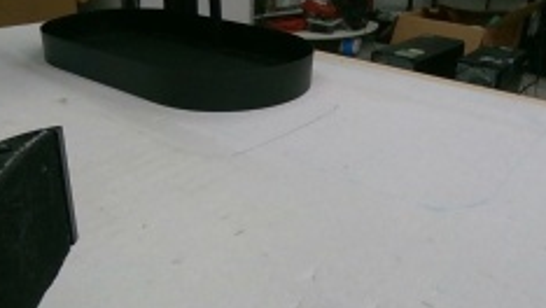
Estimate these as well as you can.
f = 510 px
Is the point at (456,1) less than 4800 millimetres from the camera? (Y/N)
Y
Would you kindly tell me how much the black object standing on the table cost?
I'm sorry, but I can't tell its price from the photo.
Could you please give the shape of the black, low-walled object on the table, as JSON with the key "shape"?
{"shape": "oval with rounded ends"}
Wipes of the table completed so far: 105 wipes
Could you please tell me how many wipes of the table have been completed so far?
So far, 105 wipes of the table have been completed.
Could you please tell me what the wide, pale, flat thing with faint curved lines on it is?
It looks like a white tabletop or work surface.
